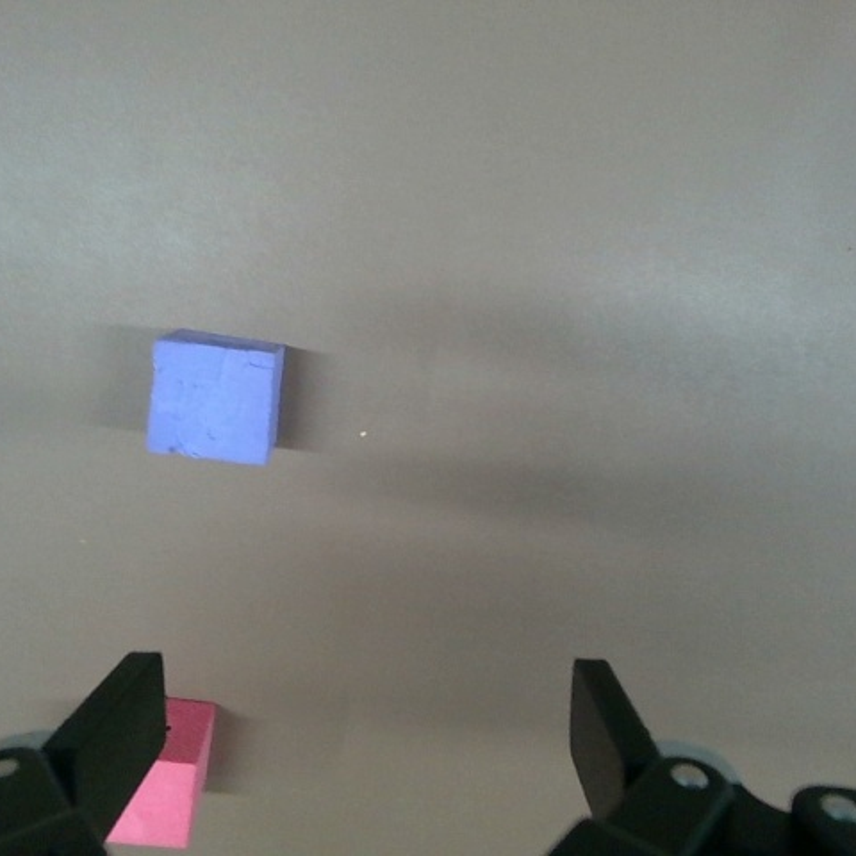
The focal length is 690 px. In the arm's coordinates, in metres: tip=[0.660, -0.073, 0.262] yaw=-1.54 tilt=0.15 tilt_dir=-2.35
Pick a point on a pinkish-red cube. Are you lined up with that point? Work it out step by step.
Pinkish-red cube: pixel (170, 796)
Going straight down, the gripper lands at: (351, 456)
Error right in the picture ~ -0.114 m
Error up in the picture ~ -0.188 m
Picture right, in the arm's axes = (cos(yaw), sin(yaw)) = (cos(-1.54), sin(-1.54)) = (0.031, -1.000)
Picture up, in the arm's axes = (-sin(yaw), cos(yaw)) = (1.000, 0.031)
Move = error right * picture right + error up * picture up = -0.114 * (0.031, -1.000) + (-0.188) * (1.000, 0.031) = (-0.192, 0.108) m
New position = tip + move = (0.660, -0.073) + (-0.192, 0.108) = (0.468, 0.035) m
Length of the move = sqrt((-0.192)**2 + 0.108**2) = 0.220 m
Lined up (within 0.02 m)? 0.220 >= 0.02, so no
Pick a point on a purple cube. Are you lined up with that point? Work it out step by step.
Purple cube: pixel (214, 398)
Going straight down, the gripper lands at: (351, 456)
Error right in the picture ~ -0.068 m
Error up in the picture ~ 0.046 m
Picture right, in the arm's axes = (cos(yaw), sin(yaw)) = (cos(-1.54), sin(-1.54)) = (0.031, -1.000)
Picture up, in the arm's axes = (-sin(yaw), cos(yaw)) = (1.000, 0.031)
Move = error right * picture right + error up * picture up = -0.068 * (0.031, -1.000) + 0.046 * (1.000, 0.031) = (0.044, 0.069) m
New position = tip + move = (0.660, -0.073) + (0.044, 0.069) = (0.704, -0.004) m
Length of the move = sqrt(0.044**2 + 0.069**2) = 0.082 m
Lined up (within 0.02 m)? 0.082 >= 0.02, so no
